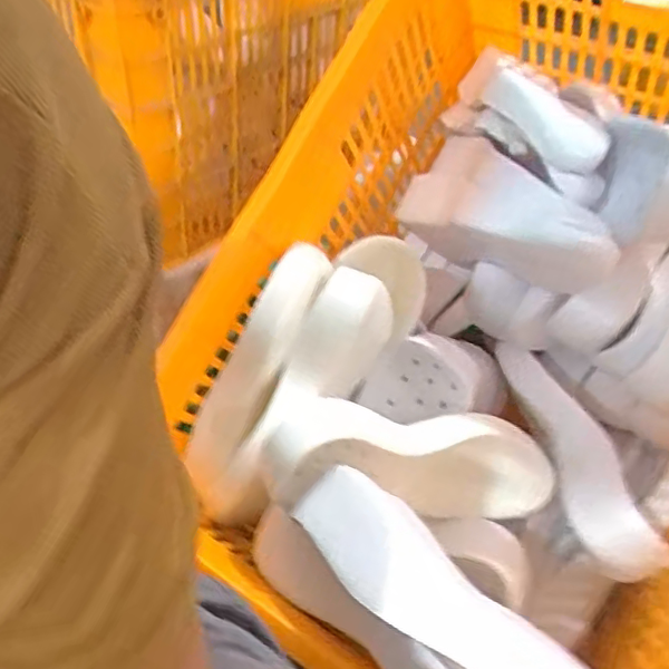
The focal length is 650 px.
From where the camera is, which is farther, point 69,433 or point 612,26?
point 612,26

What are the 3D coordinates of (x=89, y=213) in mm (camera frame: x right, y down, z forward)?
(-70, -35, 185)

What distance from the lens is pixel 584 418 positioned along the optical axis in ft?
2.224

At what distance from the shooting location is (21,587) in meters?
0.212

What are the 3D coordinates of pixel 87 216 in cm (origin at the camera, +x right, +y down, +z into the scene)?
(-7.0, -3.3, 18.4)

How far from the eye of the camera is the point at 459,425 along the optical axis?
0.581 m

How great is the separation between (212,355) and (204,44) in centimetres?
40.4

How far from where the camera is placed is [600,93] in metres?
0.755

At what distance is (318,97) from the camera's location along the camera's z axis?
772mm

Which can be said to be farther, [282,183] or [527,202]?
[282,183]

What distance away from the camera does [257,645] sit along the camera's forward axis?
1.183ft

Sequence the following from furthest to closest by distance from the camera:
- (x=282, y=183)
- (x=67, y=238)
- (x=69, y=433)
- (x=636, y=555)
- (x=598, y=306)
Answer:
(x=282, y=183) > (x=598, y=306) > (x=636, y=555) > (x=69, y=433) > (x=67, y=238)

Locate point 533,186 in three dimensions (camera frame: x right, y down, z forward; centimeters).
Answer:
(18.4, -13.6, 59.8)

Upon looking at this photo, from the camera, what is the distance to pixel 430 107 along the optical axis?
775 millimetres

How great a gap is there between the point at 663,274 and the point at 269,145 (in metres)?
0.601

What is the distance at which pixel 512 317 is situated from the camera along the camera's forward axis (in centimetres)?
73.3

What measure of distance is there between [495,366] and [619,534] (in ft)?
0.798

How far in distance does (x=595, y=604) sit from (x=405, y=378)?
0.316 metres

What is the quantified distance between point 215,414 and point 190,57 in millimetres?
445

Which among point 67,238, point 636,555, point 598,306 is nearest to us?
point 67,238

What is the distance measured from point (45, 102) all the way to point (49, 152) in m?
0.013

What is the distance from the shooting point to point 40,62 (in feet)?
0.554
